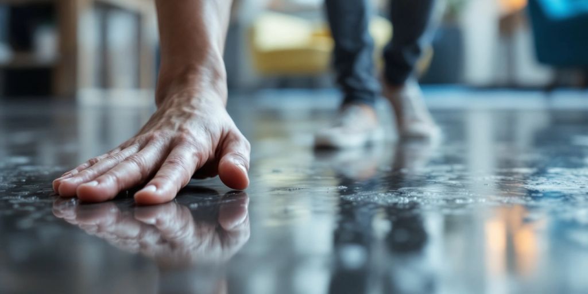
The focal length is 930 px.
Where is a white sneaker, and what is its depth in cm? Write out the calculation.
Position in the image: (350, 128)
Edge pixels: (314, 141), (376, 120)
Apparent span = sqrt((376 - 314)^2 + (141 - 120)^2) = 65 px
Physical span: about 17.0 cm
Depth = focal length * physical span / apparent span = 930 * 17.0 / 65 = 243.2 cm
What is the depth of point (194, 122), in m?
1.444
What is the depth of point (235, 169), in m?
1.359
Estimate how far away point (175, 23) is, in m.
1.587
